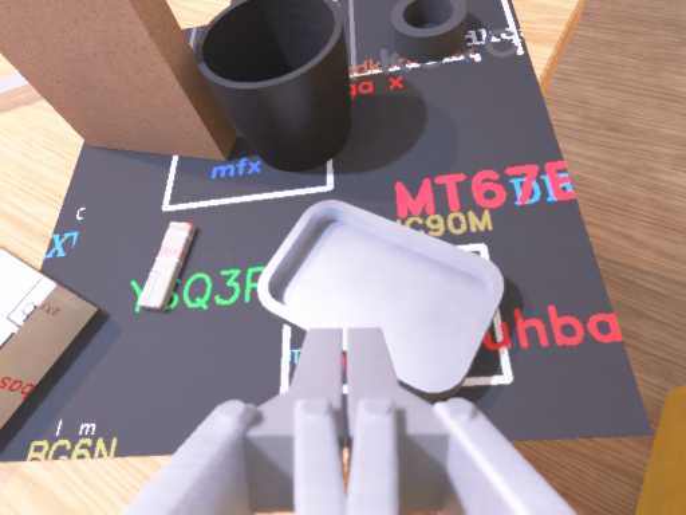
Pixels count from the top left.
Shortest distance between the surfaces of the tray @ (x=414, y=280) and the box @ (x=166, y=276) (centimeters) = 5 cm
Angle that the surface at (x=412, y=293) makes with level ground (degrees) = 0°
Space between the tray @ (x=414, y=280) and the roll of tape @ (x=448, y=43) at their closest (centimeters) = 12 cm
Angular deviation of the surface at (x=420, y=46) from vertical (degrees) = 0°
